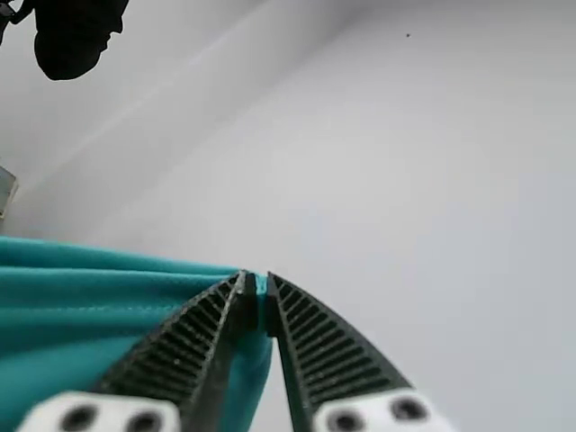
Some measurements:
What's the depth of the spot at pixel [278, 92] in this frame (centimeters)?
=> The estimated depth of the spot at pixel [278, 92] from the camera is 76.5 cm.
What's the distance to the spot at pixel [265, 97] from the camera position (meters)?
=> The distance between the lens and the spot at pixel [265, 97] is 0.780 m.
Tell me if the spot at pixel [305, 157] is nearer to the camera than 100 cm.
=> yes
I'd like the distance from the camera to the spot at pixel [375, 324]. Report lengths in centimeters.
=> The camera is separated from the spot at pixel [375, 324] by 38.1 cm.
